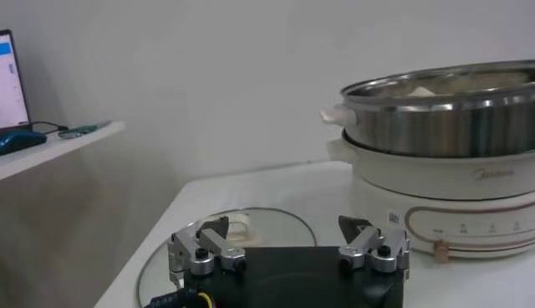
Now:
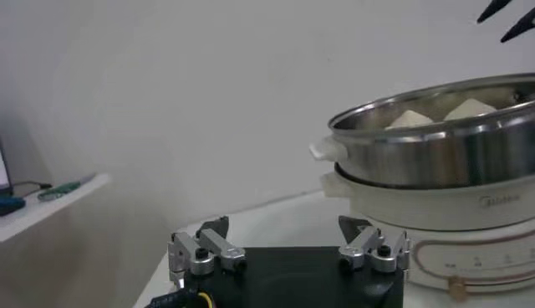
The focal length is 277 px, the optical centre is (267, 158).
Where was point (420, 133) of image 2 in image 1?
[427, 103]
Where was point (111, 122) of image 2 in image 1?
[127, 73]
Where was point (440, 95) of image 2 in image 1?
[454, 76]
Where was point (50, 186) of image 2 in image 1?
[67, 128]
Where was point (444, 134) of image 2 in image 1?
[451, 106]
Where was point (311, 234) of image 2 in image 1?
[311, 198]
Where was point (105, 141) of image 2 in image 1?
[121, 91]
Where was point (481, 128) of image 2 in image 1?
[487, 103]
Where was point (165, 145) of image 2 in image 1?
[179, 101]
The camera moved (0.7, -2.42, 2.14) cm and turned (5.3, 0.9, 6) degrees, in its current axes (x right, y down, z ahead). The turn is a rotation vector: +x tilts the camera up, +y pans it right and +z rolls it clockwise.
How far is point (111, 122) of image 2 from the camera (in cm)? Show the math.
In image 1: (127, 73)
Lens distortion: small
Corrected for the turn = (127, 73) rotated by (-5.3, -0.9, -6) degrees = (118, 115)
Parallax in x = 118 - 111 = 7 px, too small to triangulate
Depth by eye ≈ 70.8 cm
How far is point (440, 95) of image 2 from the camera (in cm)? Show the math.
In image 1: (454, 76)
Lens distortion: small
Corrected for the turn = (454, 76) rotated by (-5.3, -0.9, -6) degrees = (435, 86)
Parallax in y = 86 - 95 = -9 px, too small to triangulate
Depth by eye ≈ 48.6 cm
